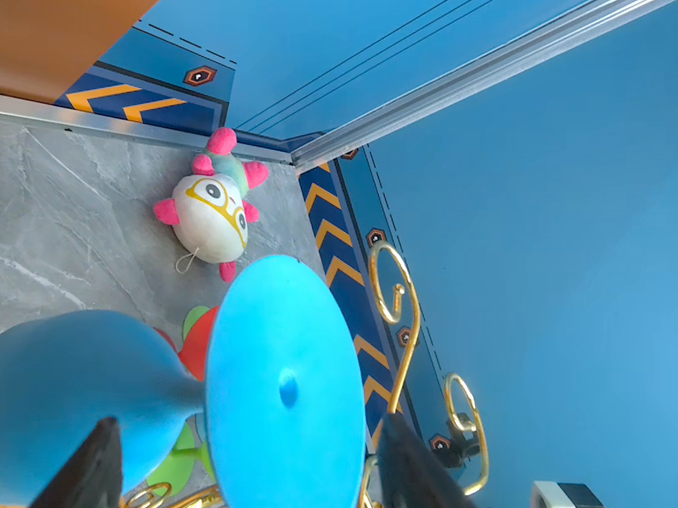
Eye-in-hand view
Can you tell how far the surface at (606,116) is from the camera?
[A] 762 mm
[B] 2133 mm
[C] 455 mm
[D] 1275 mm
A

Hey, which is nearer the camera, the surface at (657,389) or the surface at (350,393)?
[A] the surface at (350,393)
[B] the surface at (657,389)
A

Of the surface at (667,340) and the surface at (240,61), which lies nearer to the camera?
[A] the surface at (667,340)
[B] the surface at (240,61)
B

Looking at this photo, what's the depth of the surface at (493,48)?
[A] 1125 mm
[B] 524 mm
[C] 358 mm
[D] 768 mm
D

Compute the depth of the surface at (428,356) in camera coordinates.
[A] 536 mm
[B] 2686 mm
[C] 917 mm
[D] 1570 mm
C

Checking: how far is the surface at (606,116) from the surface at (657,389)?
[A] 86 mm
[B] 186 mm
[C] 861 mm
[D] 400 mm
D

